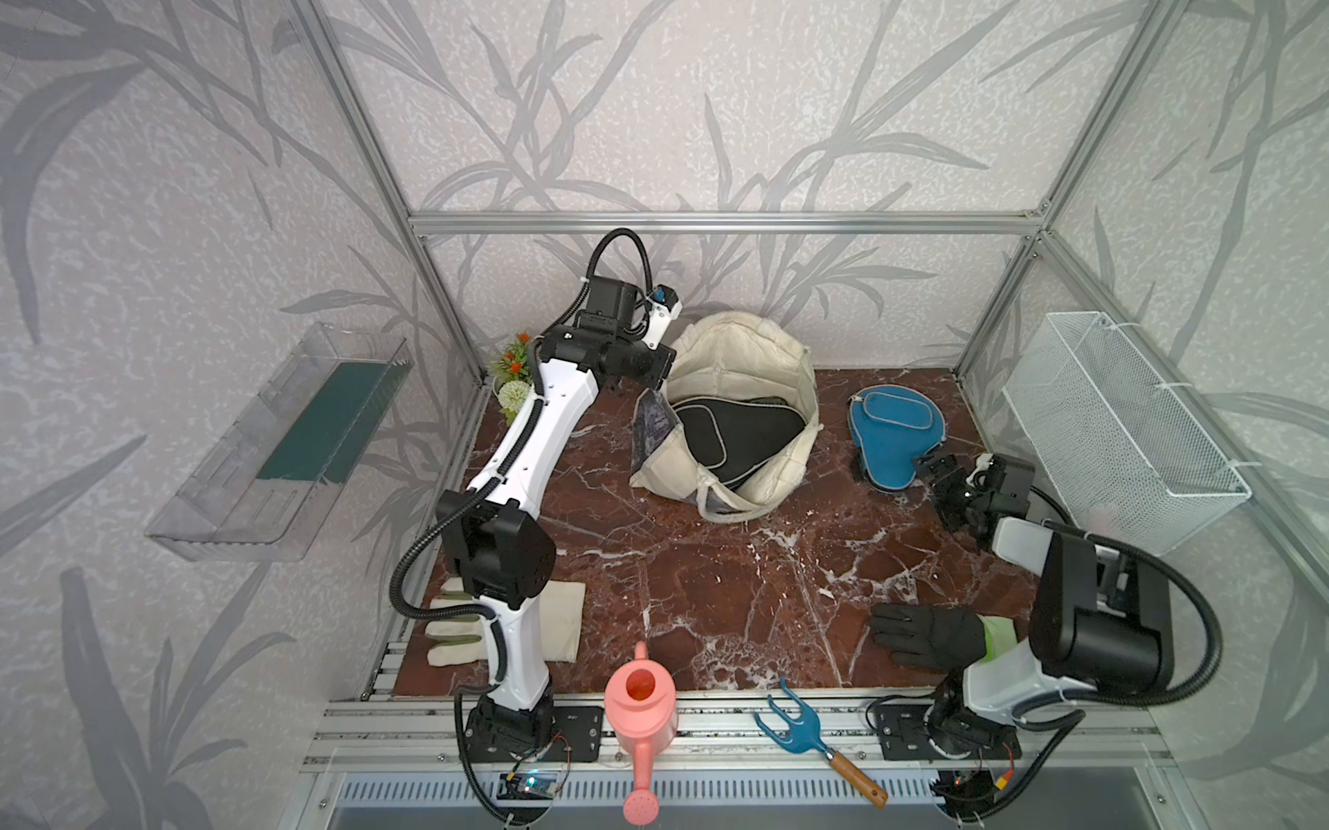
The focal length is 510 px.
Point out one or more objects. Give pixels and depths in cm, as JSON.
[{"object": "white wire mesh basket", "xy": [1138, 472], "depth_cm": 63.7}]
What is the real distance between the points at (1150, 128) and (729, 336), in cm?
70.6
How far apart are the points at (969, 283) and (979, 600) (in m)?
0.65
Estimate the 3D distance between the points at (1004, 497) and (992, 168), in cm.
58.9
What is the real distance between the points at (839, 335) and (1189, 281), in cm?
61.1
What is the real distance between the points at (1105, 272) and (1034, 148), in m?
0.24
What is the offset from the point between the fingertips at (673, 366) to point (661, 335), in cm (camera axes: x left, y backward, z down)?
1.2, 9.9, -3.7
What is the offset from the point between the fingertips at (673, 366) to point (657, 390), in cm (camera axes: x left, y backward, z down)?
1.7, 10.1, 4.6
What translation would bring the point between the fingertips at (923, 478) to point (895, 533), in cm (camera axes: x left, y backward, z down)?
5.2, 0.0, 10.5
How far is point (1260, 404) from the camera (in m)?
0.62
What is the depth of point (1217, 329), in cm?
67.2
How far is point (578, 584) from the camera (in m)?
0.89
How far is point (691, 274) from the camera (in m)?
1.08
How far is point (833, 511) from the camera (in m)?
1.00
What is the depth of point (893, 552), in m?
0.94
